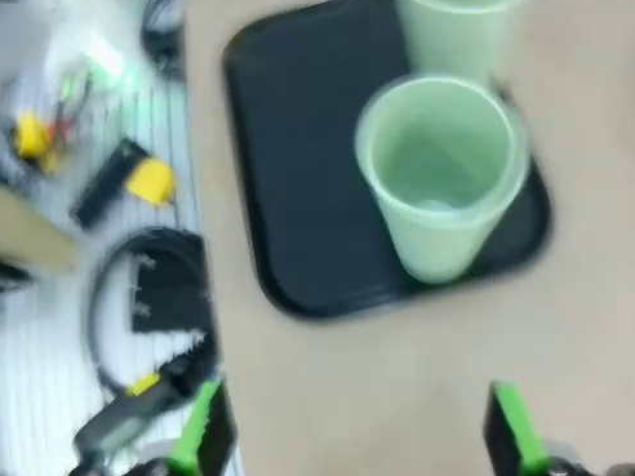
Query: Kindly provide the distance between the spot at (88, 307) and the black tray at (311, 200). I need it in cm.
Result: 38.5 cm.
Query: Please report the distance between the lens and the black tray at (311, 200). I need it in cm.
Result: 42.0 cm.
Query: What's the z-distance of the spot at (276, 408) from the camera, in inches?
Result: 14.6 in.
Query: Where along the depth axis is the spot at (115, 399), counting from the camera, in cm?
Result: 51.2 cm.
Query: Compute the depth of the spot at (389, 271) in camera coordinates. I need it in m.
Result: 0.385 m.
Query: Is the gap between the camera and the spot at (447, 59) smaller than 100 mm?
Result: No.
